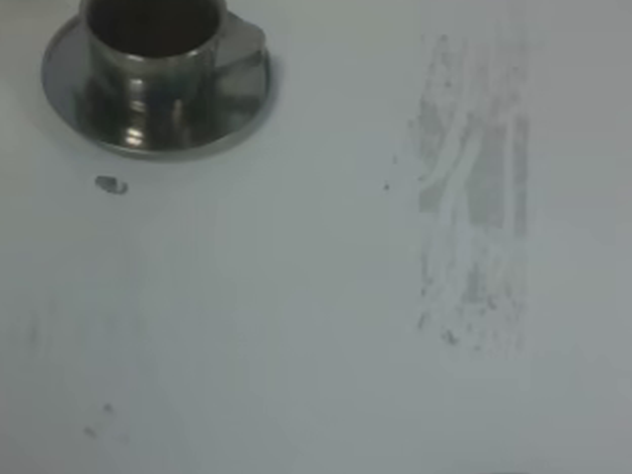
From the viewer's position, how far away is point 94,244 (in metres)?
0.453

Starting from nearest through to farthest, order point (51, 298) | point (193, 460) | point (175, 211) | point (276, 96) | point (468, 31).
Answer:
1. point (193, 460)
2. point (51, 298)
3. point (175, 211)
4. point (276, 96)
5. point (468, 31)

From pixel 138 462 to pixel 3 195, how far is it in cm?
12.8

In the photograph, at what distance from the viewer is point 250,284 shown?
1.474 ft

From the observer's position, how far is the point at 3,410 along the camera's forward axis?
40.3 cm

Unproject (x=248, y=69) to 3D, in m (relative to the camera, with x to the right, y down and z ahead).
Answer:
(-0.028, -0.070, 0.510)

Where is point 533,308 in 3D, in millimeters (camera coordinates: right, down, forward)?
(80, 26, 456)

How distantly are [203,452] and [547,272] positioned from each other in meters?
0.152

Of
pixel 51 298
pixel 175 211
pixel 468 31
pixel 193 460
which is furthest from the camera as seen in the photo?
pixel 468 31

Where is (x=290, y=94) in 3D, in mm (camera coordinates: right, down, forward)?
(-11, -61, 517)

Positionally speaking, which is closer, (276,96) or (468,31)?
(276,96)

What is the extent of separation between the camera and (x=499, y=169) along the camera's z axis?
50.1 cm

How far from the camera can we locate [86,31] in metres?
0.469

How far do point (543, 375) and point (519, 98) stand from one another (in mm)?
142

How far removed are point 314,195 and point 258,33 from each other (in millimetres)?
92

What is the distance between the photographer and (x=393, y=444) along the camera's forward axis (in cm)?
41.2

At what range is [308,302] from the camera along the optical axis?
447 millimetres

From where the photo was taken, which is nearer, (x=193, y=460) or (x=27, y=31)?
(x=193, y=460)

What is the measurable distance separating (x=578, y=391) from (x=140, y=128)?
193mm

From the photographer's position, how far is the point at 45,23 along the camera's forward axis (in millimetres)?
529

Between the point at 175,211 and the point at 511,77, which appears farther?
the point at 511,77

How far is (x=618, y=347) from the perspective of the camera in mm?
450

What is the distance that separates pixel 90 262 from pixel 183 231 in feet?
0.125
